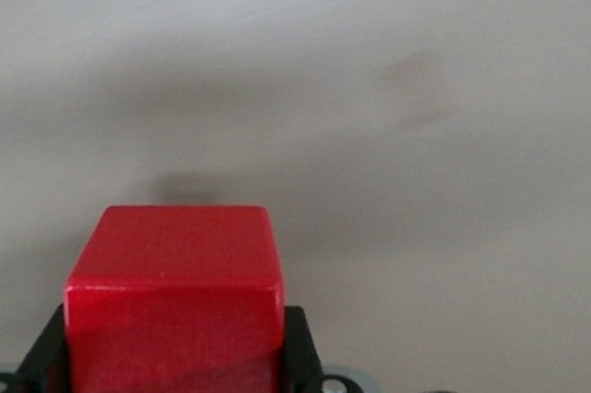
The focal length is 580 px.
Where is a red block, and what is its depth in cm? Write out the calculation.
Location: (175, 289)
Edge pixels: (66, 335), (282, 335)
Apparent size = 282 - 66 = 216 px
Real size ≈ 4.9 cm
Distance from the camera = focal length * real size / apparent size = 580 * 4.9 / 216 = 13.2 cm
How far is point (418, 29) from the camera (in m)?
0.23
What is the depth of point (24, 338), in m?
0.24
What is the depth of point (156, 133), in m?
0.23
